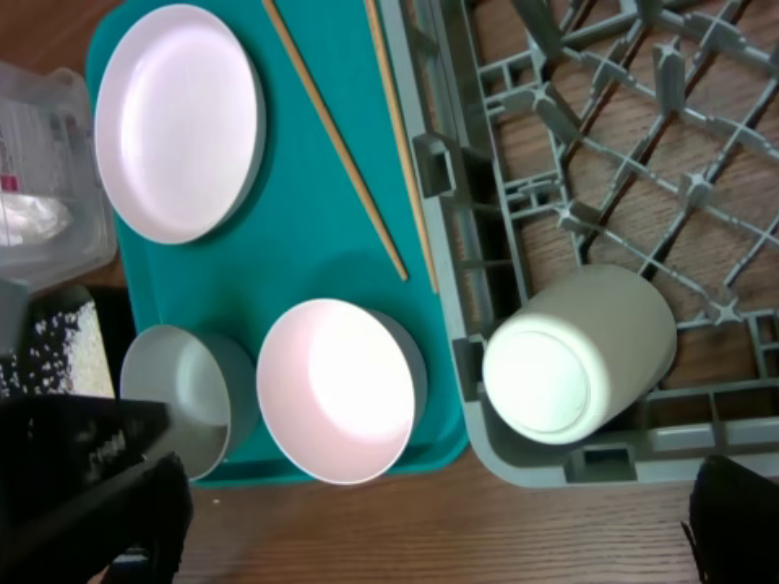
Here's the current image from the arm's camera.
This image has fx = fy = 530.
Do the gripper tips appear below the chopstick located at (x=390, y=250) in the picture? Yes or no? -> yes
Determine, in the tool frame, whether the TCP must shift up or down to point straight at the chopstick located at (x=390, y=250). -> down
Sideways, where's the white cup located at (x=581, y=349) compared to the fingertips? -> 54 mm to the right
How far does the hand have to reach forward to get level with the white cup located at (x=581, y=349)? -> 103 mm
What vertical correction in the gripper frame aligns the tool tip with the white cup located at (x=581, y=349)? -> 34 mm down
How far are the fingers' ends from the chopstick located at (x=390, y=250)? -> 273 mm
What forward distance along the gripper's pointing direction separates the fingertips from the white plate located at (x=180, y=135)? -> 375 mm
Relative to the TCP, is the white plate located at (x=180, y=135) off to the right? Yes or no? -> no
